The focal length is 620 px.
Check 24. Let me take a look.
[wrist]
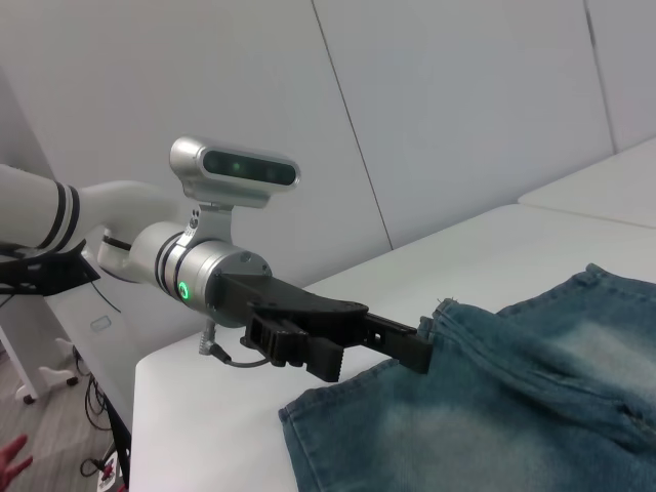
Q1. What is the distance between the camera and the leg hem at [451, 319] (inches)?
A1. 22.5in

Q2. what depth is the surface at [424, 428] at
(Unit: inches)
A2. 18.6in

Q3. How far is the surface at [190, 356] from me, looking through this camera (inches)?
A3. 31.3in

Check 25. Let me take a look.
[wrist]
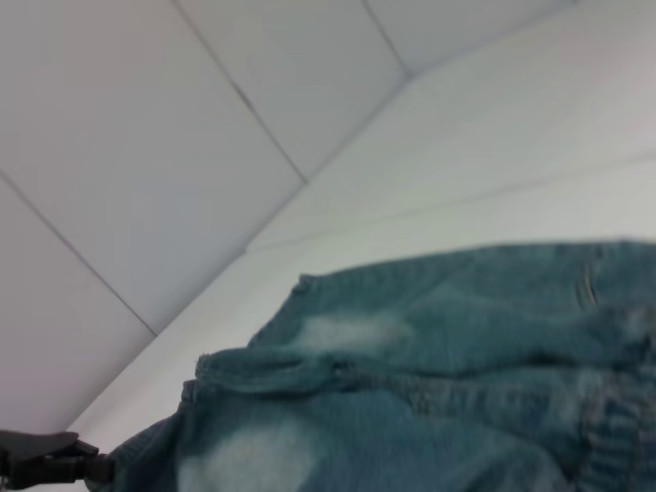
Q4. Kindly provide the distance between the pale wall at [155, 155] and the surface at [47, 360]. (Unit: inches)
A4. 13.9in

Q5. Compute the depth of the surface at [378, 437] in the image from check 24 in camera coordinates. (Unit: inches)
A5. 19.0in

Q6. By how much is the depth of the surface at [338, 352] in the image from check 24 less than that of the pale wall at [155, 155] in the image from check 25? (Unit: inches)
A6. 26.3in

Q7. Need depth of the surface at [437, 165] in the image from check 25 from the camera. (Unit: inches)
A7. 31.6in

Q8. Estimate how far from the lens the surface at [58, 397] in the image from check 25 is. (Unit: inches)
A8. 35.8in

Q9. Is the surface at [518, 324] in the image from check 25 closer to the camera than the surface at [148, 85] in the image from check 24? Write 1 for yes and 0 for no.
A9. 1

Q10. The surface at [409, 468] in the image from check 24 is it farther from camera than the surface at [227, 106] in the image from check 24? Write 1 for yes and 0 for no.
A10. 0

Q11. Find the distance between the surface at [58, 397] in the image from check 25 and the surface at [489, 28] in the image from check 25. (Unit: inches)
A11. 37.6in

